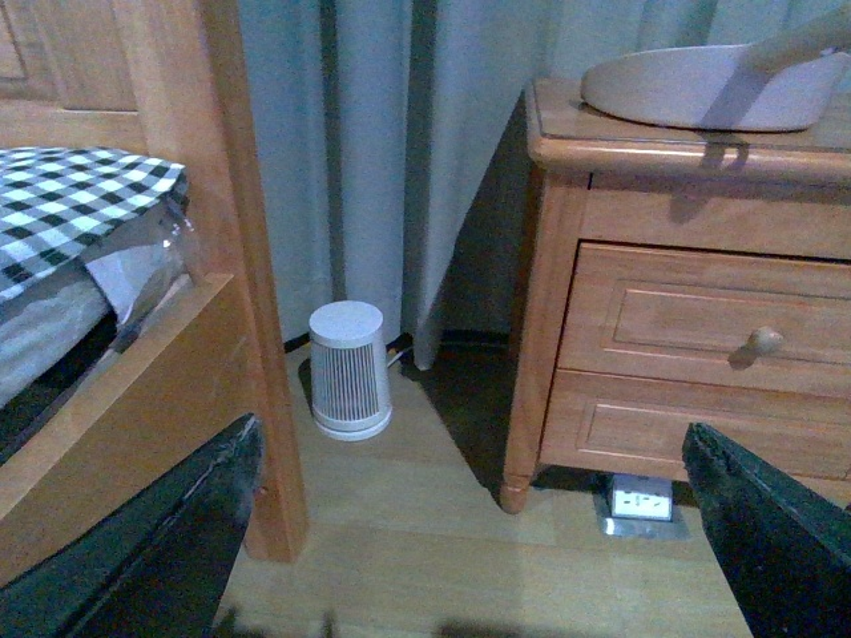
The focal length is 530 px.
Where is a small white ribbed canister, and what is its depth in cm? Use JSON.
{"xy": [350, 366], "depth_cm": 80.2}
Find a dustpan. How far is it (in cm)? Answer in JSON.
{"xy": [706, 87], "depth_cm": 43.4}
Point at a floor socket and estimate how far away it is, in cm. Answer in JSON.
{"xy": [637, 503], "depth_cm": 67.9}
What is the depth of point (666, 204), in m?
0.452
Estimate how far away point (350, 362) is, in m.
0.800
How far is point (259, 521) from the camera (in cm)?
59.4
